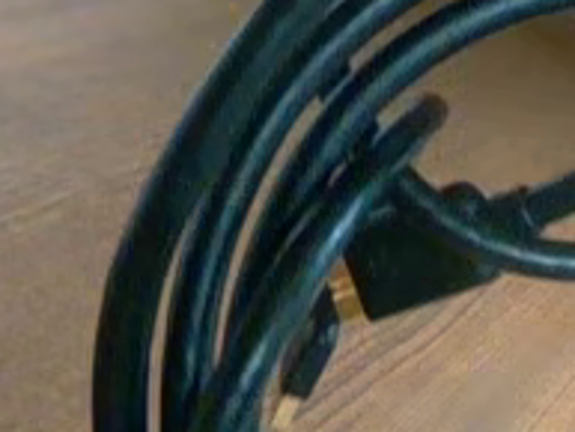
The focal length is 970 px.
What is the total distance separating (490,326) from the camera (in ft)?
1.810

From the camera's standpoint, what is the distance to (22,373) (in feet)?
1.381

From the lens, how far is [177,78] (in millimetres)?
621

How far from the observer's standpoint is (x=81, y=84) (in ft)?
1.902

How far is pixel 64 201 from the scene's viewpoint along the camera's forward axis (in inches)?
19.95

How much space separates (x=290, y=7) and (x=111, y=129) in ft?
1.532

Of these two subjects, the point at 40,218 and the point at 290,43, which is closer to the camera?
the point at 290,43

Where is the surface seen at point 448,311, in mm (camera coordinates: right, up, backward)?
(93, -55, -550)

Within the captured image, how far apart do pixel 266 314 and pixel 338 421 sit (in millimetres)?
360

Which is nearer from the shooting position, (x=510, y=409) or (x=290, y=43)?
(x=290, y=43)

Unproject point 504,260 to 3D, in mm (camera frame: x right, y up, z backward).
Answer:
(27, -6, -119)

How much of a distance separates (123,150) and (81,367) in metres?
0.153

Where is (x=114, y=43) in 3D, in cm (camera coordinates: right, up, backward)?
(-10.1, 10.5, -62.1)

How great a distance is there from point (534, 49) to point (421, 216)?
0.796 m

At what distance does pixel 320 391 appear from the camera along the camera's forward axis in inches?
18.46

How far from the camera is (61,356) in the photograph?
17.15 inches

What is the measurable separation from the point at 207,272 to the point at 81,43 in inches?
20.61

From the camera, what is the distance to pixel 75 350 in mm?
439

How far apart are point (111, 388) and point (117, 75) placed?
0.504 meters

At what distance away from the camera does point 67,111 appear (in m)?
0.558
